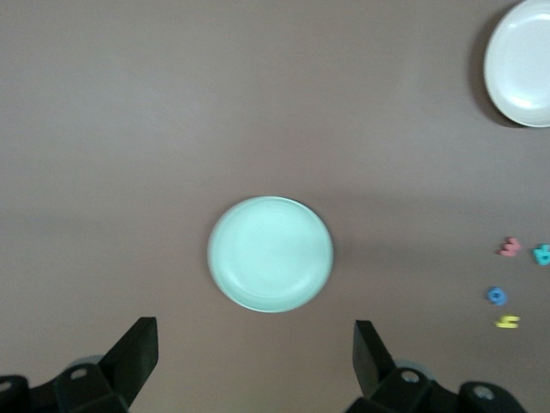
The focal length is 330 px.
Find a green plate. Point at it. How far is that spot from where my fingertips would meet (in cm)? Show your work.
Where the fingertips would meet: at (256, 336), depth ≈ 16.4 cm
Green plate: at (271, 253), depth ≈ 57.1 cm
Ahead = object depth - fingertip depth = 57.1 - 16.4 = 40.7 cm
Right of the fingertips ≈ -0.1 cm
Down from the fingertips ≈ 1.1 cm
Total distance = √(ahead² + right² + down²) = √(40.7² + (-0.1)² + 1.1²) = 40.7 cm
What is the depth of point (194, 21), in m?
0.507
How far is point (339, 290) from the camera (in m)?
0.594
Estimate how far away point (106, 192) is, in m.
0.546
